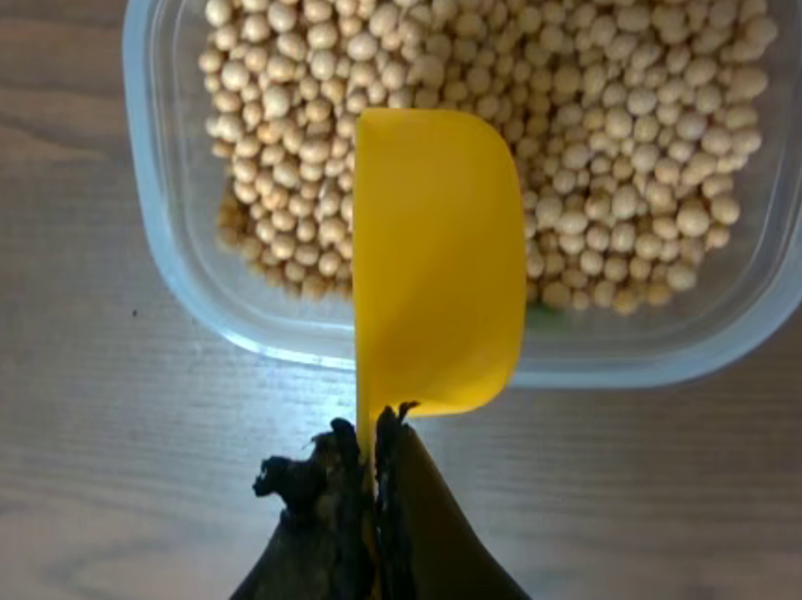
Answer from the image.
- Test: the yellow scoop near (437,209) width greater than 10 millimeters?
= Yep.
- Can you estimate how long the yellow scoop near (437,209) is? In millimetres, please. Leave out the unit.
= 57
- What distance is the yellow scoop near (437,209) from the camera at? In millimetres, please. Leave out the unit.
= 110
